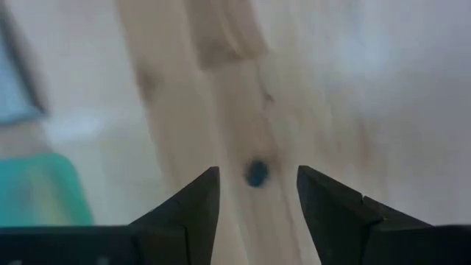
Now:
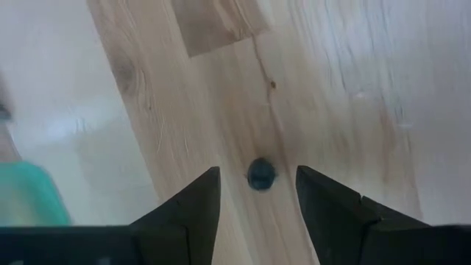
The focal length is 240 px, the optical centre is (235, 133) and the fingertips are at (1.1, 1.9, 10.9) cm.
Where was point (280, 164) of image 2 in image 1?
[273, 165]
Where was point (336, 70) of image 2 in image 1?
[323, 88]
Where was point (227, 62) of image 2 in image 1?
[232, 78]
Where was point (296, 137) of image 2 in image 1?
[288, 142]
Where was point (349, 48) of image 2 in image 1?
[334, 70]
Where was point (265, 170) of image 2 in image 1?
[260, 170]
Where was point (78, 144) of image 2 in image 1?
[101, 142]
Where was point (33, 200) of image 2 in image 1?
[60, 191]
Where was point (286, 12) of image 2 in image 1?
[284, 39]
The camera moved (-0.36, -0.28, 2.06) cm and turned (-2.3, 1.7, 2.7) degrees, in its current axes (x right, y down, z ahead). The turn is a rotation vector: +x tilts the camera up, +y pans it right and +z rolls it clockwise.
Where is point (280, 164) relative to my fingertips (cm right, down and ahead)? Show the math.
Same point in image 1: (273, 165)
Lens distortion: small
Without the rotation = (273, 165) rotated by (2.3, -1.7, -2.7) degrees = (267, 153)
Disparity in x = 267 - 280 = -13 px
Pixels from centre = 267 - 235 = 32 px
Depth = (focal length × move right - pixels from centre × move ahead) / disparity = (240 × (-0.36) - 32 × 2.06) / (-13) = (-86.4 - 65.92) / (-13) = -152.32 / (-13) = 11.7 cm
Right of the camera = (x - centre x) × depth / focal length = (280 - 235) × 11.7 / 240 = 2.2 cm
Down from the camera = (y - centre y) × depth / focal length = (164 - 133) × 11.7 / 240 = 1.5 cm
From the fingertips = (right, down, depth) - fingertips = (2.2, 1.5, 11.7) - (1.1, 1.9, 10.9) = (1.1, -0.4, 0.8) cm
If I closed now, would that point be between the fingertips? maybe
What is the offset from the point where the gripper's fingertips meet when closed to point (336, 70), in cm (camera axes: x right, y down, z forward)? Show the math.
Same point in image 1: (323, 88)
Lens distortion: small
Without the rotation = (323, 88) rotated by (2.3, -1.7, -2.7) degrees = (313, 75)
Disparity in x = 313 - 336 = -23 px
Pixels from centre = 313 - 235 = 78 px
Depth = (focal length × move right - pixels from centre × move ahead) / disparity = (240 × (-0.36) - 78 × 2.06) / (-23) = (-86.4 - 160.68) / (-23) = -247.08 / (-23) = 10.7 cm
Right of the camera = (x - centre x) × depth / focal length = (336 - 235) × 10.7 / 240 = 4.5 cm
Down from the camera = (y - centre y) × depth / focal length = (70 - 133) × 10.7 / 240 = -2.8 cm
From the fingertips = (right, down, depth) - fingertips = (4.5, -2.8, 10.7) - (1.1, 1.9, 10.9) = (3.4, -4.7, -0.2) cm
If I closed now, would that point be between the fingertips? no
